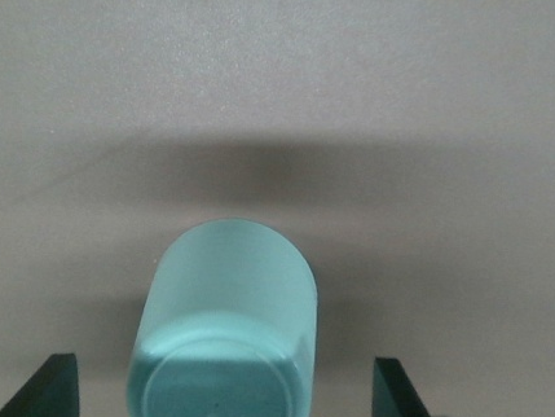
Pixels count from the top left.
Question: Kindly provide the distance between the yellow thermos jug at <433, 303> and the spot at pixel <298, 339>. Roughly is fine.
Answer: No yellow thermos jug in view, so I can't say.

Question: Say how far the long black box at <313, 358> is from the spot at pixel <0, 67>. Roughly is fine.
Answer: This photo doesn't show any long black box.

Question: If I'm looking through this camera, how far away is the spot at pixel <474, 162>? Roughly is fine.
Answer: It's roughly 22 cm from the lens.

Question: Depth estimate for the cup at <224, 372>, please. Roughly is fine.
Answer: It's about 15 cm away.

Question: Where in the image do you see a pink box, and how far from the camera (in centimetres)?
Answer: I don't see any pink box in this image.

